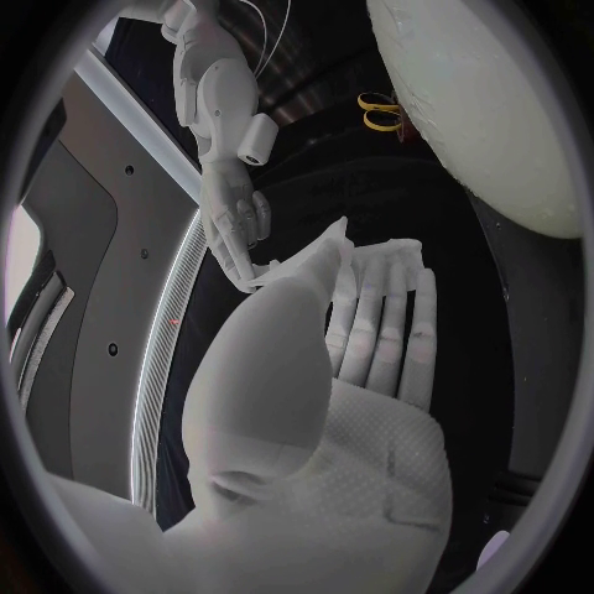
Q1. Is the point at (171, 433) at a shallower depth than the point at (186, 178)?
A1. yes

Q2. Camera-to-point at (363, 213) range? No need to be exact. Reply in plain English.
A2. The estimated depth of the point at (363, 213) from the camera is 66 cm.

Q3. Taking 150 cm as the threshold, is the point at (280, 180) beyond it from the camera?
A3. no

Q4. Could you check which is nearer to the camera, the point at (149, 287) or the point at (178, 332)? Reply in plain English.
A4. Between the point at (178, 332) and the point at (149, 287), the nearer to the camera turns out to be the point at (149, 287).

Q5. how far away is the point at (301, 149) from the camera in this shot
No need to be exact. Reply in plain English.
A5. The distance between the lens and the point at (301, 149) is 102 cm.

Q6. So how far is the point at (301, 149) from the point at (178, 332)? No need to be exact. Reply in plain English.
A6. In the real scene, the point at (301, 149) and the point at (178, 332) are separated by 149 cm, point to point.

